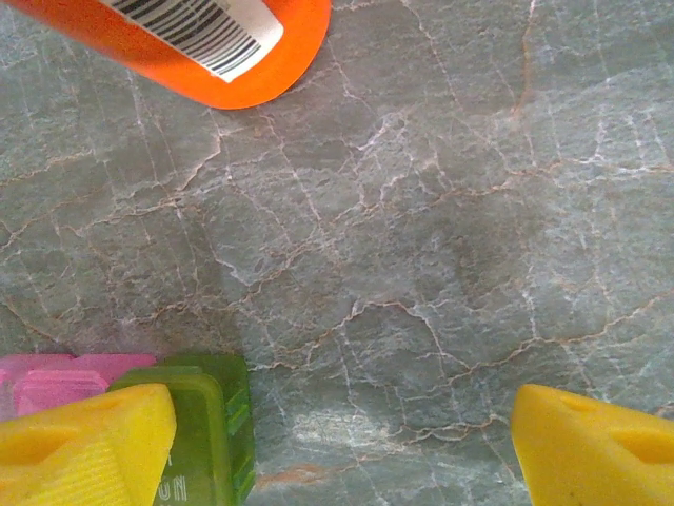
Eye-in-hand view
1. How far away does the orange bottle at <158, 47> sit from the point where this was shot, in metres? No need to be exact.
About 0.07 metres.
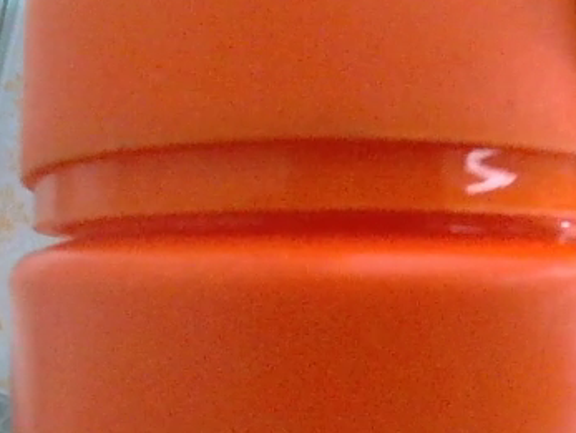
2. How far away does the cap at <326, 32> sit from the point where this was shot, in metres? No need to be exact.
About 0.05 metres.
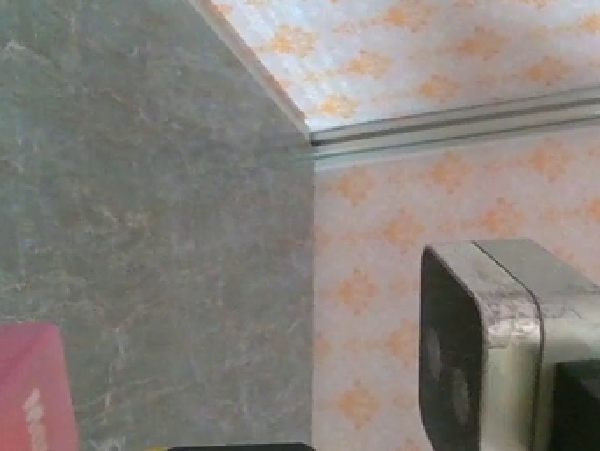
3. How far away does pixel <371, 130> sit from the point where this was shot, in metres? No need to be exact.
About 0.90 metres.
